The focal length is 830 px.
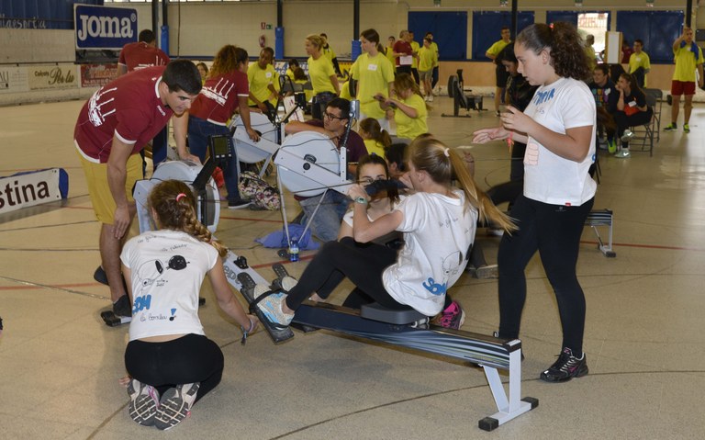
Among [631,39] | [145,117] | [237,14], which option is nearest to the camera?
[145,117]

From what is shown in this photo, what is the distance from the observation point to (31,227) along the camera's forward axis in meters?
7.03

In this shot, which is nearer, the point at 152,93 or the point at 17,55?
the point at 152,93

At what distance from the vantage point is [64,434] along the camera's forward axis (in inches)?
131

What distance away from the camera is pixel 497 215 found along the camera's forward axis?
3557 millimetres

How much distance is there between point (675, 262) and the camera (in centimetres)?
603

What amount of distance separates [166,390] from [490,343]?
1.38 metres

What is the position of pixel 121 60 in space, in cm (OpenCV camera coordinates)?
(-254, -176, 916)

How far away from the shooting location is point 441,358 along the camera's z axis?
418 centimetres

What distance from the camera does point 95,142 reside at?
4586 millimetres

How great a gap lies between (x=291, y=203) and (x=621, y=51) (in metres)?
13.9

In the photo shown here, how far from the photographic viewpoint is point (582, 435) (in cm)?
332

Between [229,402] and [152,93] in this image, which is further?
[152,93]

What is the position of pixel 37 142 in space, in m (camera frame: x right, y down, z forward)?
(-4.71, -1.15, 12.41)

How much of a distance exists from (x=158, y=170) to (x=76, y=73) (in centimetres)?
1820

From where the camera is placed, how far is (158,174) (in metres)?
4.66

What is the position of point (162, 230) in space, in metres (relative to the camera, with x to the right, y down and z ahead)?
(-0.82, 0.04, 3.61)

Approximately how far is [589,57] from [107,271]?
113 inches

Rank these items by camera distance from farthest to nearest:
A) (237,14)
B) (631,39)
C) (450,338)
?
1. (237,14)
2. (631,39)
3. (450,338)

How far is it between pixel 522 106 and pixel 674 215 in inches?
86.5

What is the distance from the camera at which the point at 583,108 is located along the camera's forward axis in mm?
3523

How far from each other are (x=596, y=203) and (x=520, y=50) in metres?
5.08

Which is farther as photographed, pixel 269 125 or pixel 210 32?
pixel 210 32
